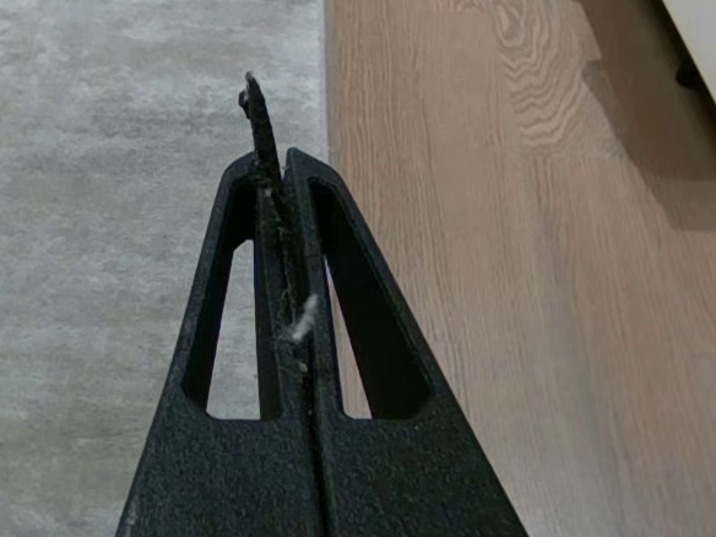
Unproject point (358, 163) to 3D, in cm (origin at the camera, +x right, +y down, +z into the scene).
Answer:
(-0.4, -13.8, 105.3)

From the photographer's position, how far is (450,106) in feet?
3.813

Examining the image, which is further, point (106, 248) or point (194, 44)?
point (194, 44)

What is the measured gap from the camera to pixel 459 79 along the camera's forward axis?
1.203 m

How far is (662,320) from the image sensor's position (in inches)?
38.54

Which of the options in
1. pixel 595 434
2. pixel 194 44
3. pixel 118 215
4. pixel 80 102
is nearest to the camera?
pixel 595 434

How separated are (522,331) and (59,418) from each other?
1.702 feet

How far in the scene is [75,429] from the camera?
0.782 meters

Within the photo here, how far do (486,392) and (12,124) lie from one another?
2.299ft

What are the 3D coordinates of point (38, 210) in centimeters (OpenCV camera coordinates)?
(-40.2, -7.1, 93.9)

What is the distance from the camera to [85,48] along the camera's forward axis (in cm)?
113.0

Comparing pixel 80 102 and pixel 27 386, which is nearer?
pixel 27 386

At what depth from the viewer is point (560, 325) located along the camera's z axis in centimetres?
95.6

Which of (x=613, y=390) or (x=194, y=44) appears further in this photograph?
(x=194, y=44)

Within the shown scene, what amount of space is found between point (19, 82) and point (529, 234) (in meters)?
0.732

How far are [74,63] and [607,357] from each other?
0.814 meters

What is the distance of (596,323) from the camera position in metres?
0.963

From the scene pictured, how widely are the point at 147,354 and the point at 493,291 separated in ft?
1.342

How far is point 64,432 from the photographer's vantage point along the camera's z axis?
77.9 centimetres

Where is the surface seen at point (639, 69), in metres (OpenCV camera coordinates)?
(0.415, -0.303, 1.269)

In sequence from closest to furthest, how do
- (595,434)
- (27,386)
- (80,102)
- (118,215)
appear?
(27,386) < (595,434) < (118,215) < (80,102)

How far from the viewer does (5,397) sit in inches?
31.08

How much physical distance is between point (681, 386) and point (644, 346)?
2.15 inches
